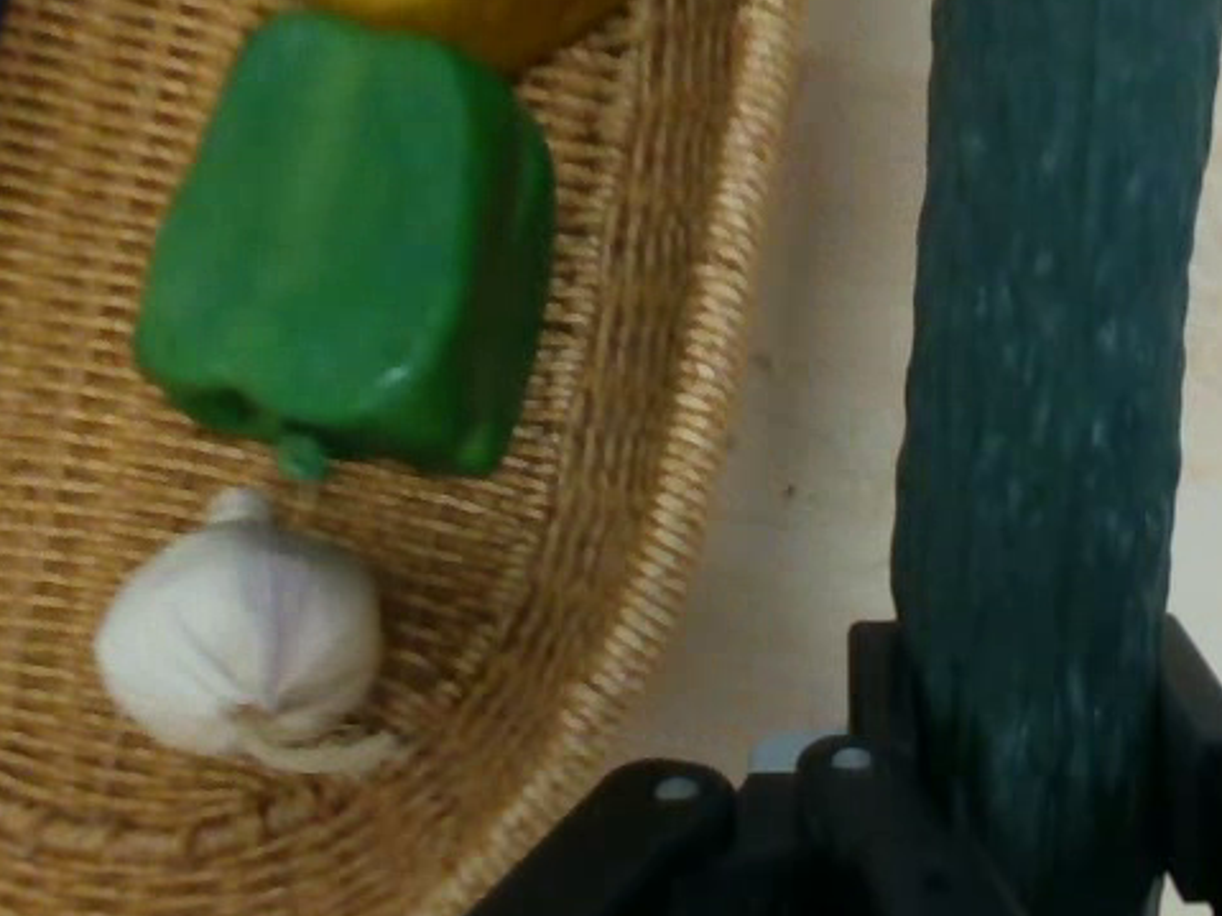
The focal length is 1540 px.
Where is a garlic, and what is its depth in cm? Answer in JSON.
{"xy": [238, 646], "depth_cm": 27.6}
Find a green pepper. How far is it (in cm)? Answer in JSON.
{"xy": [350, 264], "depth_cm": 26.6}
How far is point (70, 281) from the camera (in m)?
0.329
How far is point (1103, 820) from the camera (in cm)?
16.4
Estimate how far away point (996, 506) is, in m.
0.162
